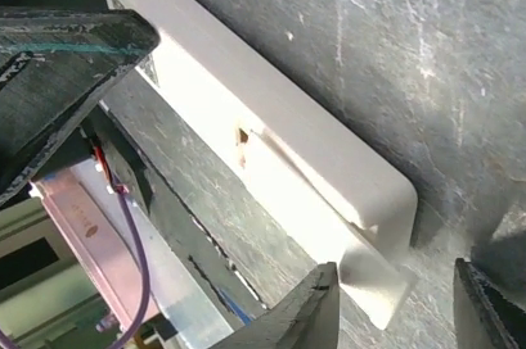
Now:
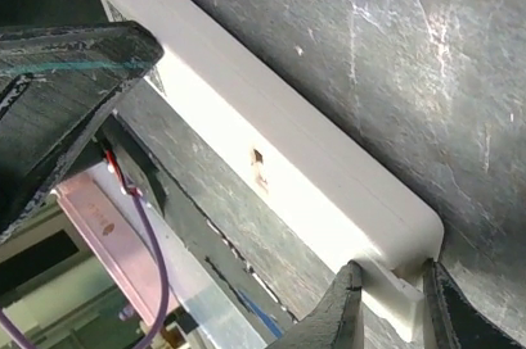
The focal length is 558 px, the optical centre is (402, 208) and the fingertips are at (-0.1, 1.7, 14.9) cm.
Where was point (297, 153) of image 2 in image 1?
[284, 128]
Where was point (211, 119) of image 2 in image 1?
[199, 106]
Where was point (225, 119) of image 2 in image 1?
[214, 101]
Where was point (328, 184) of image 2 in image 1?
[311, 160]
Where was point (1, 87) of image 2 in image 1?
[1, 63]
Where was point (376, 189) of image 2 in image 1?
[356, 167]
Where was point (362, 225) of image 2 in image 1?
[342, 191]
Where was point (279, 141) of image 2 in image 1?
[266, 120]
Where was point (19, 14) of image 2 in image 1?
[25, 0]
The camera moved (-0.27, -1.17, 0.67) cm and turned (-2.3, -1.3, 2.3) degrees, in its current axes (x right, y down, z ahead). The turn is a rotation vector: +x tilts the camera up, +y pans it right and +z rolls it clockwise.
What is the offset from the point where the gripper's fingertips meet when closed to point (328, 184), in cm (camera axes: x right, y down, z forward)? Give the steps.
Same point in image 1: (311, 160)
Lens distortion: small
Without the rotation = (311, 160) rotated by (2.3, 1.3, -2.3) degrees = (321, 141)
Shift in y = 141 − 184 = -43 px
Pixels from centre = 141 − 208 = -67 px
Depth = (focal length × move down − pixels from centre × move ahead) ÷ shift = (558 × (-1.17) − (-67) × 0.67) ÷ (-43) = (-652.86 − (-44.89)) ÷ (-43) = -607.97 ÷ (-43) = 14.1 cm
Right of the camera = (x − centre x) × depth ÷ focal length = (328 − 402) × 14.1 ÷ 558 = -1.9 cm
Down from the camera = (y − centre y) × depth ÷ focal length = (184 − 208) × 14.1 ÷ 558 = -0.6 cm
From the fingertips = (right, down, depth) − fingertips = (-1.9, -0.6, 14.1) − (-0.1, 1.7, 14.9) = (-1.8, -2.3, -0.8) cm
If I closed now, would that point be between the fingertips? no
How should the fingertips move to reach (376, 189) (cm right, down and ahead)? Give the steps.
Same point in image 1: (356, 167)
Lens distortion: small
Without the rotation = (356, 167) rotated by (2.3, 1.3, -2.3) degrees = (367, 146)
Shift in y = 146 − 189 = -43 px
Pixels from centre = 146 − 208 = -62 px
Depth = (focal length × move down − pixels from centre × move ahead) ÷ shift = (558 × (-1.17) − (-62) × 0.67) ÷ (-43) = (-652.86 − (-41.54)) ÷ (-43) = -611.32 ÷ (-43) = 14.2 cm
Right of the camera = (x − centre x) × depth ÷ focal length = (376 − 402) × 14.2 ÷ 558 = -0.7 cm
Down from the camera = (y − centre y) × depth ÷ focal length = (189 − 208) × 14.2 ÷ 558 = -0.5 cm
From the fingertips = (right, down, depth) − fingertips = (-0.7, -0.5, 14.2) − (-0.1, 1.7, 14.9) = (-0.6, -2.2, -0.7) cm
If I closed now, would that point be between the fingertips? no
